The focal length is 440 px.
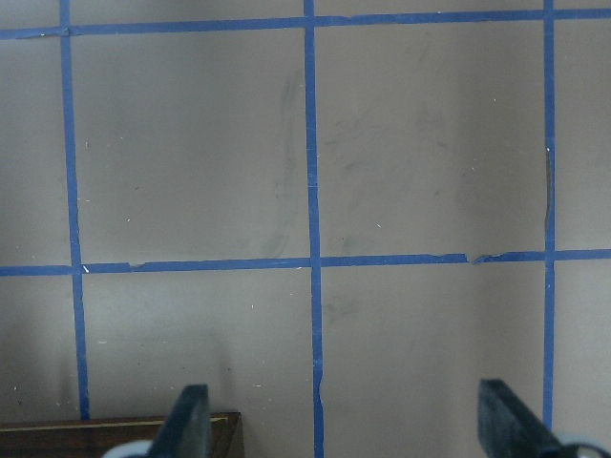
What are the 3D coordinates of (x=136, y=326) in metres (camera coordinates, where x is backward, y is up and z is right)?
(-0.455, -0.099, -0.174)

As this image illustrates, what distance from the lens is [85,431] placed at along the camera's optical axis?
0.435 metres

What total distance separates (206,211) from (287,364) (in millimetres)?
177

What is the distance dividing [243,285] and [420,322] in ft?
0.604

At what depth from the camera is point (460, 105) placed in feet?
1.437

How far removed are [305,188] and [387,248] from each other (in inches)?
4.01

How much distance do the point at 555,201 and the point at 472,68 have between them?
157 millimetres

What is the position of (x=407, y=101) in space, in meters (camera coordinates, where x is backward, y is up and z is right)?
(-0.438, 0.128, 0.099)

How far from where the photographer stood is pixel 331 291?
1.481ft

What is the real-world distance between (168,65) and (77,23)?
0.098 meters

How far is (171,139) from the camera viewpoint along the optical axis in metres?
0.442

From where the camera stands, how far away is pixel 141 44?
0.436 meters

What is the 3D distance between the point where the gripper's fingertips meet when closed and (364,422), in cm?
33.5

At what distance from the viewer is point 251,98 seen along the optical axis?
0.439 meters

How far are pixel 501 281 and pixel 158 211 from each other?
354 millimetres

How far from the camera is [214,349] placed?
0.456 metres

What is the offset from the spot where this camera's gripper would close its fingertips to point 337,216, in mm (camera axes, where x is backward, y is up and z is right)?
(-286, 72, 19)

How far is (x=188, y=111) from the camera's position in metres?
0.440

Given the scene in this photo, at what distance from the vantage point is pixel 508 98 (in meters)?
0.437

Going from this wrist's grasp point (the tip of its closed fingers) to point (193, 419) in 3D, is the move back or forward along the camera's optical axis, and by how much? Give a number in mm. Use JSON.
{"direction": "back", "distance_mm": 34}

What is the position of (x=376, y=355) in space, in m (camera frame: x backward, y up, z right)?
(-0.456, -0.128, 0.072)

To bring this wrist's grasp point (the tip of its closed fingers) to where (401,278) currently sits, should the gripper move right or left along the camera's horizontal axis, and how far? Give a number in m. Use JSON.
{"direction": "right", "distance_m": 0.084}
